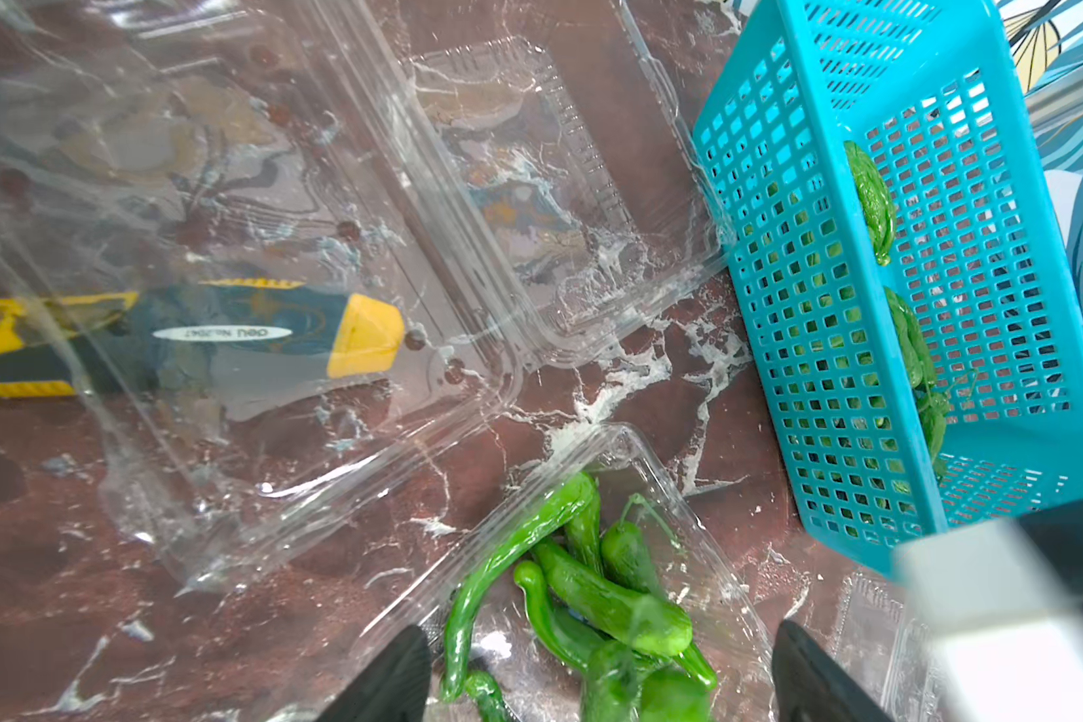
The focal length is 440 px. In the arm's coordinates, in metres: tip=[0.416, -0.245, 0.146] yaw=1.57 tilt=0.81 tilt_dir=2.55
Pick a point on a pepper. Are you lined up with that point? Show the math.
Pepper: at (571, 498)
Going straight down, the gripper lands at: (460, 555)
Gap right in the image ≈ 0.046 m
Gap up in the image ≈ 0.024 m
Image right, in the arm's axes = (cos(yaw), sin(yaw)) = (cos(1.57), sin(1.57)) = (0.001, 1.000)
Image up, in the arm's axes = (-sin(yaw), cos(yaw)) = (-1.000, 0.001)
Move = gap right × image right + gap up × image up = 0.046 × (0.001, 1.000) + 0.024 × (-1.000, 0.001) = (-0.024, 0.046) m
Goal = tip + move = (0.416, -0.245) + (-0.024, 0.046) = (0.392, -0.199) m
Length of the move = √((-0.024)² + 0.046²) = 0.052 m
Lined up (within 0.02 m)? 0.052 ≥ 0.02, so no
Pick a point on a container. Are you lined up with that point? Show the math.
Container: at (895, 75)
Going straight down, the gripper lands at: (460, 555)
Gap right in the image ≈ 0.296 m
Gap up in the image ≈ 0.319 m
Image right, in the arm's axes = (cos(yaw), sin(yaw)) = (cos(1.57), sin(1.57)) = (0.001, 1.000)
Image up, in the arm's axes = (-sin(yaw), cos(yaw)) = (-1.000, 0.001)
Move = gap right × image right + gap up × image up = 0.296 × (0.001, 1.000) + 0.319 × (-1.000, 0.001) = (-0.319, 0.296) m
Goal = tip + move = (0.416, -0.245) + (-0.319, 0.296) = (0.097, 0.051) m
Length of the move = √((-0.319)² + 0.296²) = 0.435 m
Lined up (within 0.02 m)? 0.435 ≥ 0.02, so no
